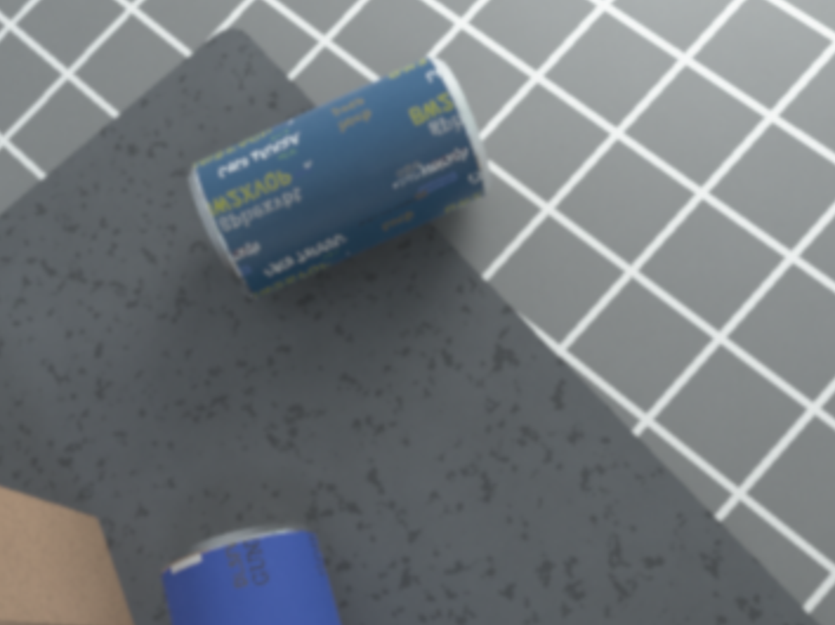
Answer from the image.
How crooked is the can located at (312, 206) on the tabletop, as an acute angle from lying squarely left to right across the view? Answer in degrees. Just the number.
23
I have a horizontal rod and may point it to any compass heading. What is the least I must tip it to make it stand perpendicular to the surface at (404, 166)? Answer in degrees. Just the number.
51
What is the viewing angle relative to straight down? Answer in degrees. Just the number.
20
